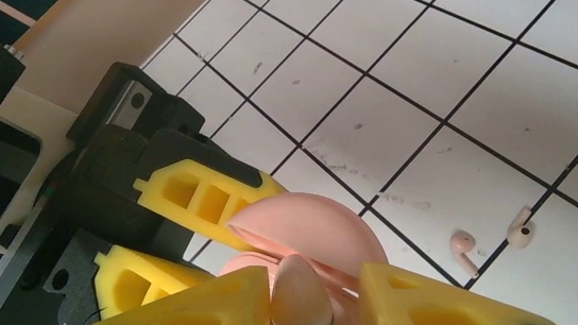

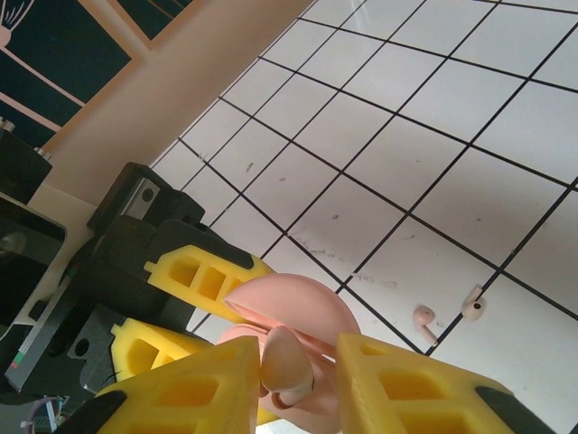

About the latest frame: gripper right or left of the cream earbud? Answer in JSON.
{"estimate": "left"}
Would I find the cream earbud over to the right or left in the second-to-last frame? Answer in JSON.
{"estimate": "right"}
